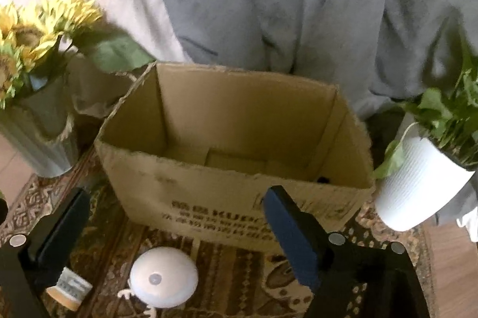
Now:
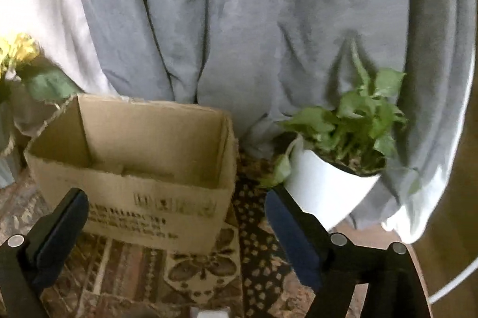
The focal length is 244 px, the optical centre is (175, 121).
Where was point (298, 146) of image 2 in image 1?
[412, 132]
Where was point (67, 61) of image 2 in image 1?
[136, 25]
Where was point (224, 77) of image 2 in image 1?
[333, 47]
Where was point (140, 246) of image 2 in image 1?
[234, 248]
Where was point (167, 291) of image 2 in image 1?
[264, 300]
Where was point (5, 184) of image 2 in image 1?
[60, 173]
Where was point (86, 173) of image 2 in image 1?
[194, 170]
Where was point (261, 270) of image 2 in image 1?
hidden
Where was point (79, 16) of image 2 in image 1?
out of view
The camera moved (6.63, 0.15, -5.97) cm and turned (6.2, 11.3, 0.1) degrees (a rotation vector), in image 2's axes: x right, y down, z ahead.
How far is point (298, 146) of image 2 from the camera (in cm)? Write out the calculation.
Same point in image 1: (412, 132)
Lens distortion: too large to triangulate
Depth by eye ≈ 27.2 cm
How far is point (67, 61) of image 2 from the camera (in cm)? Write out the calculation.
Same point in image 1: (136, 25)
Lens distortion: too large to triangulate
Depth by eye ≈ 38.0 cm
